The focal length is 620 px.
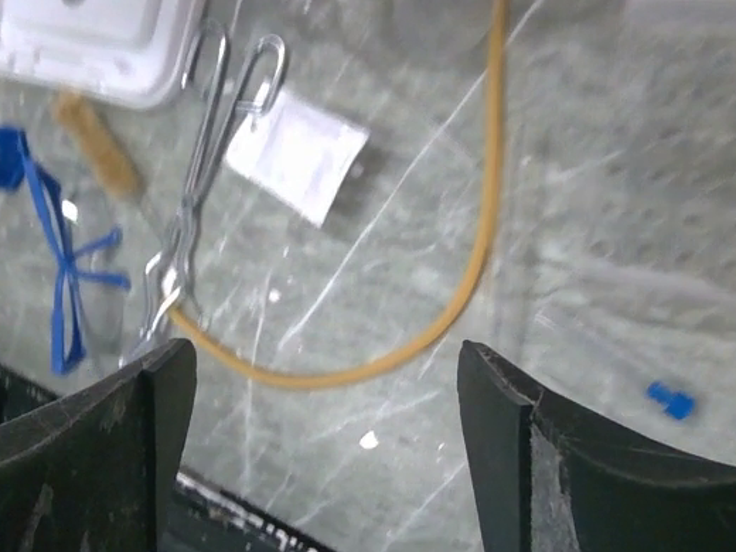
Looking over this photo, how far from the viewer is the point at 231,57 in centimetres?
40.3

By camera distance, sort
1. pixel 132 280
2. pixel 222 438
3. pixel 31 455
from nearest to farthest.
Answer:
1. pixel 31 455
2. pixel 222 438
3. pixel 132 280

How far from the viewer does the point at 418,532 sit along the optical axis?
350 mm

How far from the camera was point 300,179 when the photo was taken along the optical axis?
36.7cm

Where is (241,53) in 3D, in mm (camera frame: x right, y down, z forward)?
(-84, -146, 400)

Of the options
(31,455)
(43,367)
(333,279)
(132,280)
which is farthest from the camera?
(43,367)

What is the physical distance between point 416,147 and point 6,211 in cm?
35.4

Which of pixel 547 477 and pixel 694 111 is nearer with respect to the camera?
pixel 547 477

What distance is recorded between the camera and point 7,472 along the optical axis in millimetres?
71

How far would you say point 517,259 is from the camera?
32.8 centimetres

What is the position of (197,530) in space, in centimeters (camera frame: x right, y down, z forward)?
(-11.6, 17.1, 40.9)

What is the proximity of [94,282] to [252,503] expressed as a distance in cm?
20.1

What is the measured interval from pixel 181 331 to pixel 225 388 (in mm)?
52

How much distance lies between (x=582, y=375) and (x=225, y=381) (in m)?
0.223

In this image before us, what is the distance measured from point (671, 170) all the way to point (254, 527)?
0.321m

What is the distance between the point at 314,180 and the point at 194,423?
18.7cm

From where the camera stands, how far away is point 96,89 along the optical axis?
435 mm

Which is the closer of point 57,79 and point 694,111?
point 694,111

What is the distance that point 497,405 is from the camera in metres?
0.108

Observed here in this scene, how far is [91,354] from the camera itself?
0.453m

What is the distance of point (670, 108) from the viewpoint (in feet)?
0.980

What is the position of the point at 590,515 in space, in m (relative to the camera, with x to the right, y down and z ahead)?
(0.025, 0.027, 0.069)

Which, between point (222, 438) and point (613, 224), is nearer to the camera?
point (613, 224)
